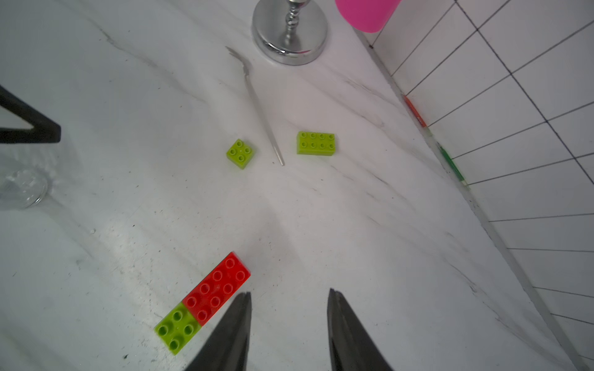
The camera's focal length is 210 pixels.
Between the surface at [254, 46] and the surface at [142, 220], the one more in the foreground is the surface at [142, 220].
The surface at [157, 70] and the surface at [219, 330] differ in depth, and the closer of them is the surface at [219, 330].
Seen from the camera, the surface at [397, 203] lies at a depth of 36.9 cm.
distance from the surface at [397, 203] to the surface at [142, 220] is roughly 41.0 cm
